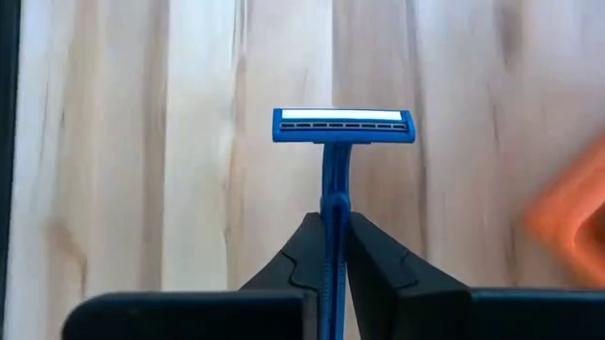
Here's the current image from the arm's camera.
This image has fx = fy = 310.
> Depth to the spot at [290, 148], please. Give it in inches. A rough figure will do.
6 in
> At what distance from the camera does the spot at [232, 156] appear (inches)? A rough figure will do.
6 in
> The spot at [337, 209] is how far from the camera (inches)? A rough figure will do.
4 in
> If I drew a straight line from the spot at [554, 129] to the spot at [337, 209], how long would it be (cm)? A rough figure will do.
11 cm
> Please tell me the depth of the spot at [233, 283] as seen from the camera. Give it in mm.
153 mm
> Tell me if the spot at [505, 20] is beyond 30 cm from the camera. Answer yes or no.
No
